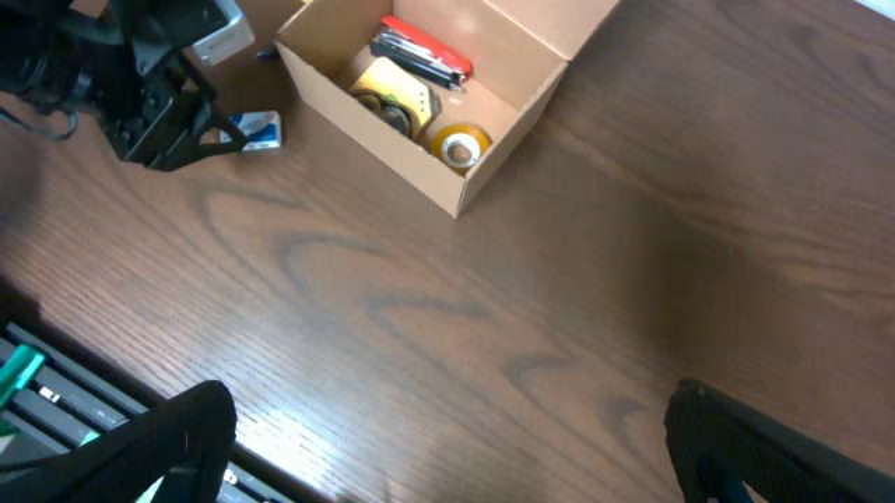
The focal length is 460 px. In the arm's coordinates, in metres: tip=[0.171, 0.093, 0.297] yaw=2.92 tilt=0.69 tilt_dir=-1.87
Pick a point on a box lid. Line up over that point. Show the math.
Box lid: at (561, 21)
Where the gripper would land: (421, 379)
Gap right in the picture ~ 0.106 m
Gap up in the picture ~ 0.283 m
Picture right, in the arm's axes = (cos(yaw), sin(yaw)) = (cos(2.92), sin(2.92)) = (-0.976, 0.220)
Picture up, in the arm's axes = (-sin(yaw), cos(yaw)) = (-0.220, -0.976)
Move = gap right * picture right + gap up * picture up = 0.106 * (-0.976, 0.220) + 0.283 * (-0.220, -0.976) = (-0.166, -0.253) m
Target = tip + move = (0.171, 0.093) + (-0.166, -0.253) = (0.005, -0.160) m
Distance to move = sqrt((-0.166)**2 + (-0.253)**2) = 0.303 m
Lined up before the move (within 0.02 m)? 0.303 >= 0.02, so no
